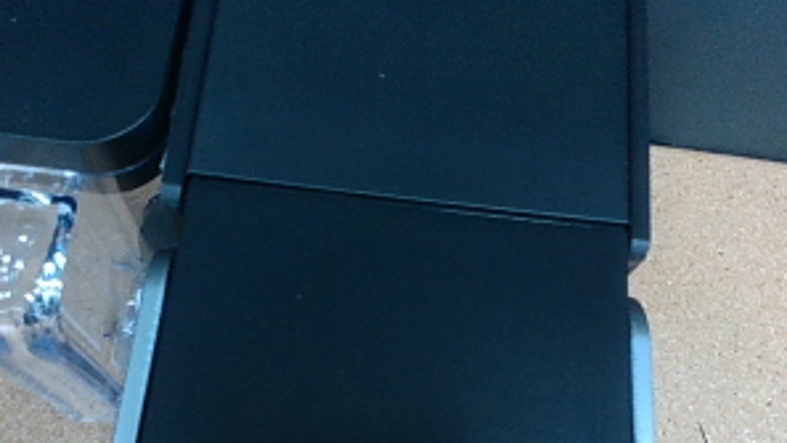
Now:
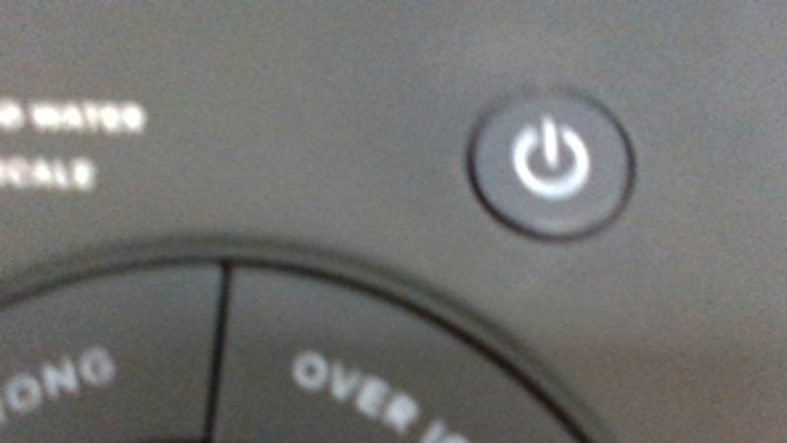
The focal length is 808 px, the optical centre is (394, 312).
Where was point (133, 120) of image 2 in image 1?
out of view
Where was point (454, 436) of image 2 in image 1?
out of view
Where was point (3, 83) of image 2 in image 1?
[306, 441]
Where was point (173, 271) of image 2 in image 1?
out of view
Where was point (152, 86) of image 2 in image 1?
out of view
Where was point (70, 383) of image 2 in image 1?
out of view
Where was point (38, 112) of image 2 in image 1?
out of view
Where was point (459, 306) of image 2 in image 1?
out of view
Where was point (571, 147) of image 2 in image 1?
out of view
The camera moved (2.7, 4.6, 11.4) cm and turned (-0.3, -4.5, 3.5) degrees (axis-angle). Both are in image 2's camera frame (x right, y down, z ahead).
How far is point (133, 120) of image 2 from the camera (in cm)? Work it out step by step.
In image 1: out of view, so can't triangulate
Estimated depth ~ 6.3 cm
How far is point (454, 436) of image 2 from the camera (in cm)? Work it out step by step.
In image 1: out of view, so can't triangulate
Estimated depth ~ 5.5 cm
